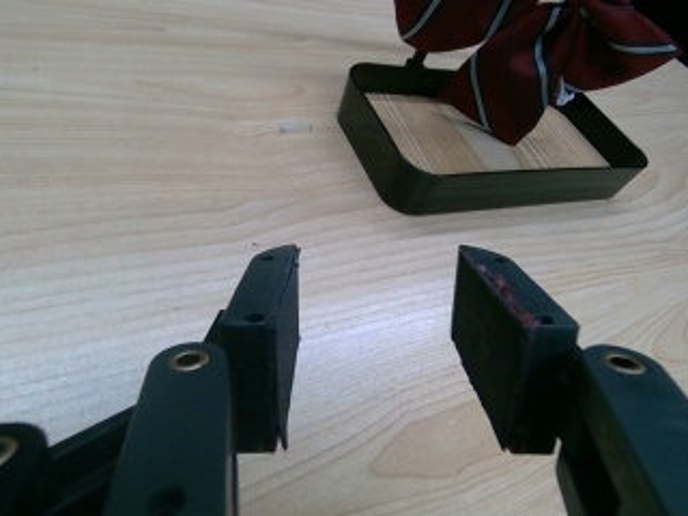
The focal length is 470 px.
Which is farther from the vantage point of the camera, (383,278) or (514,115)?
(514,115)

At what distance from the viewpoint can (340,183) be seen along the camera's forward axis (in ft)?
0.83

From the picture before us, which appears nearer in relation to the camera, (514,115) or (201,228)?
(201,228)

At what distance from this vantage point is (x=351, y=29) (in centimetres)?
36.9

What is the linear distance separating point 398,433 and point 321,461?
0.106 ft

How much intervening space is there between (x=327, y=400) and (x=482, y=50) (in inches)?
8.36

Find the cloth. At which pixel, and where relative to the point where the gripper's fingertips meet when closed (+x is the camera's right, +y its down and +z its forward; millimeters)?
(534, 54), offset (100, -122, 149)

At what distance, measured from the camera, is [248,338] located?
0.07 metres

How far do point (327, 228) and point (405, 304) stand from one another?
0.05 metres

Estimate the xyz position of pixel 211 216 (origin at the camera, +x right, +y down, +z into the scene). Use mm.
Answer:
(-61, -19, 212)

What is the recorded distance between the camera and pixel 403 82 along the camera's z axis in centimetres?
30.2

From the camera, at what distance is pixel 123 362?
162mm

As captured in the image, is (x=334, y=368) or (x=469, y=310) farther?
(x=334, y=368)

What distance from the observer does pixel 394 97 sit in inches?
12.00

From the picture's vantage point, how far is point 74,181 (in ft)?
0.66

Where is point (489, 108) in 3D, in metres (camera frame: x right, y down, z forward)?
(0.090, -0.093, 0.292)

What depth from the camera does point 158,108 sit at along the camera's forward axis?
0.24 m

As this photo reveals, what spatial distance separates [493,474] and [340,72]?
26.5cm
